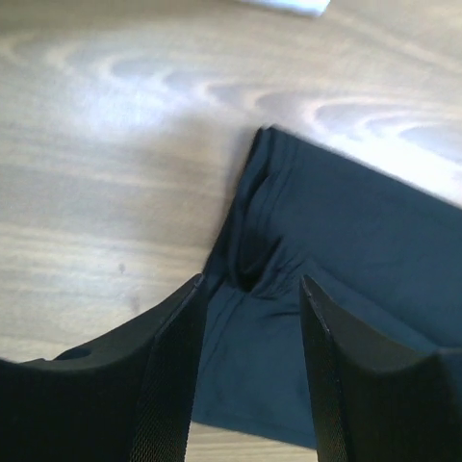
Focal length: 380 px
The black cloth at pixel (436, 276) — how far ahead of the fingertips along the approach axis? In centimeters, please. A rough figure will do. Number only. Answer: 7
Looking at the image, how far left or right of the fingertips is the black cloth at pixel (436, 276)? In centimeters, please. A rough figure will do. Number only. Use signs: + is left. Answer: -13
